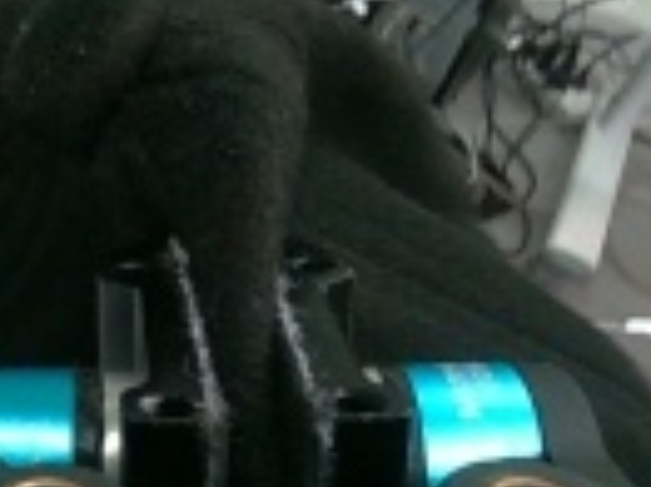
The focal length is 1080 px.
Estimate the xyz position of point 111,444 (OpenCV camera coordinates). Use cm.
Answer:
(-1.6, 1.5, 7.9)

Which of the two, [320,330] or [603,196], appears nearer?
[320,330]

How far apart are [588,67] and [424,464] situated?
1.94 metres

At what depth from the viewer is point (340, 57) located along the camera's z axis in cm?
17.0

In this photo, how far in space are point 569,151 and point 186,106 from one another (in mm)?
1732

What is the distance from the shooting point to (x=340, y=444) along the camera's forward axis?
80 millimetres

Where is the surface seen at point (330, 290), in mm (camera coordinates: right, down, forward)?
(0, 4, 102)

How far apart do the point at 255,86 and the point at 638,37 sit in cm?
204.8

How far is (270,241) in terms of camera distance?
0.341 feet

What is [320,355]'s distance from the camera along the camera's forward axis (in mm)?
89

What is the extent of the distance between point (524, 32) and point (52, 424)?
1913 mm

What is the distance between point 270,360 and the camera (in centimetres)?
9.2

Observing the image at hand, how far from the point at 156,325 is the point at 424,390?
0.076 ft

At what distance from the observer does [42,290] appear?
12.7 cm

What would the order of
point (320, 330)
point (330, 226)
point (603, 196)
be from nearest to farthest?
point (320, 330)
point (330, 226)
point (603, 196)

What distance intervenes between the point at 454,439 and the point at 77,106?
65 millimetres

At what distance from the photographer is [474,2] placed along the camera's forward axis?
5.221ft

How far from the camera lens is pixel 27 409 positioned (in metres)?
0.08

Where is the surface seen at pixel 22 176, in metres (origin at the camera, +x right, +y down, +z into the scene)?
(-0.041, -0.009, 0.141)

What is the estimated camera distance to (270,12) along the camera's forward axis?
15.7 centimetres

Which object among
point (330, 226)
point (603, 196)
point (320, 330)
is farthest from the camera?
point (603, 196)
